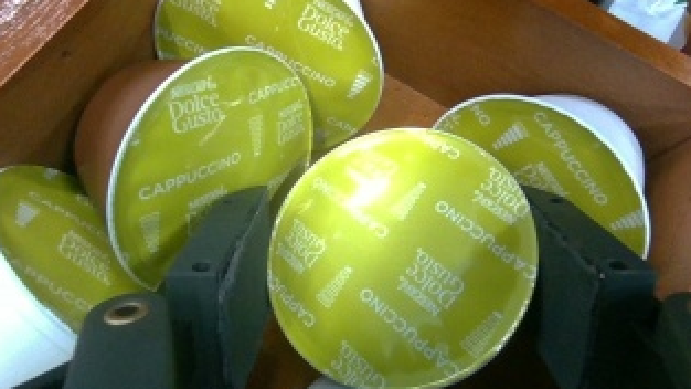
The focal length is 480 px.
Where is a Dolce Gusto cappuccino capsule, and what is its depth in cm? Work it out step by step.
Position in the image: (402, 264)
Edge pixels: (270, 250), (536, 272)
Size in the image = √((536 − 270)² + (272 − 250)²) = 267 px
True size ≈ 4.4 cm
Distance from the camera = focal length × true size / size in the image = 480 × 4.4 / 267 = 7.9 cm
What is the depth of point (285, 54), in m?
0.106
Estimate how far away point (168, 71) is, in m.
0.089
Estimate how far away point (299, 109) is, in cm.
11.1
